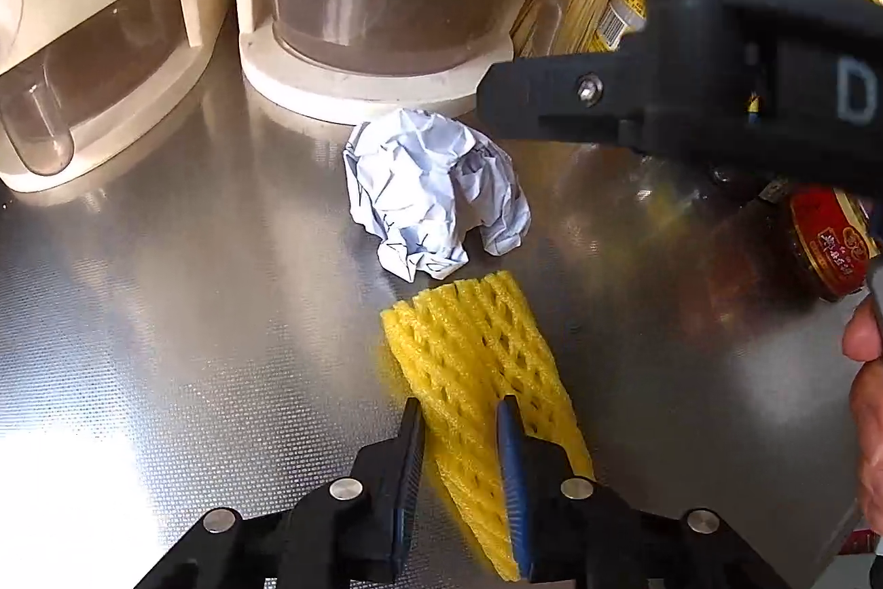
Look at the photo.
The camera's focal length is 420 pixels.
- Quick one: is the crumpled white paper ball near (435, 194) under 10 centimetres wide? Write 1 for yes and 0 for no.
- 1
- Please tell me the depth of the steel counter near (123, 310) as seen from the camera. Answer in cm.
- Approx. 11.3 centimetres.
- Find the distance between the crumpled white paper ball near (435, 194) and the camera. Answer in cm.
- Approx. 10.9 centimetres.
